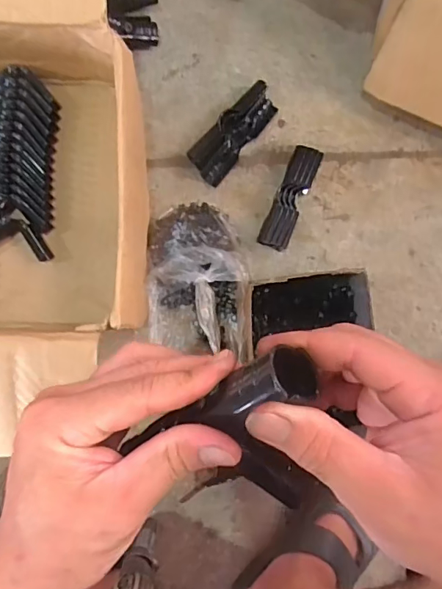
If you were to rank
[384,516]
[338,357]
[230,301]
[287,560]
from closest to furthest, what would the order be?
[384,516]
[338,357]
[287,560]
[230,301]

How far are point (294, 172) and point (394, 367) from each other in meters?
0.445

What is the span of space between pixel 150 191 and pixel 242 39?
9.57 inches

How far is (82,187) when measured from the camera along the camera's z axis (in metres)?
0.636

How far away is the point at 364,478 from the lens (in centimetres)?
20.6

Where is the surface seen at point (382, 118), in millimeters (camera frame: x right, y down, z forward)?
(217, -236, 657)

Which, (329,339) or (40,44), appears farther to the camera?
(40,44)

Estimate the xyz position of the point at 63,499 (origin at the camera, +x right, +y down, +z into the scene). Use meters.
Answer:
(-0.070, 0.091, 0.218)

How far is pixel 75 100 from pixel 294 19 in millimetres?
317

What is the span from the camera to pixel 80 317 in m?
0.621

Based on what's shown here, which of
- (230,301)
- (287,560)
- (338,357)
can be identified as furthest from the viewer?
(230,301)

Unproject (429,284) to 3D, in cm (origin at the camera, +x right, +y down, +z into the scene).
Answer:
(27.6, -1.4, 64.5)

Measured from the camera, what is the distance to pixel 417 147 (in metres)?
0.661

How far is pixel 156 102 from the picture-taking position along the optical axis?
65.5 centimetres

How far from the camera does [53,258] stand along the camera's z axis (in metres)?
0.624

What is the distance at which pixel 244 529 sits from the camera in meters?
0.623

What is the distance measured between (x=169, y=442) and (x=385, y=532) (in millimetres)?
103

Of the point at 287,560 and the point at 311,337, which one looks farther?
the point at 287,560

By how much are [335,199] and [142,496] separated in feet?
1.692

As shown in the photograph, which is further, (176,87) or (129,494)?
(176,87)

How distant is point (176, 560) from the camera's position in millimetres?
624

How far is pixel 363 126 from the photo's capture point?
65.6 centimetres

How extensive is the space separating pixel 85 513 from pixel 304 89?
0.607m
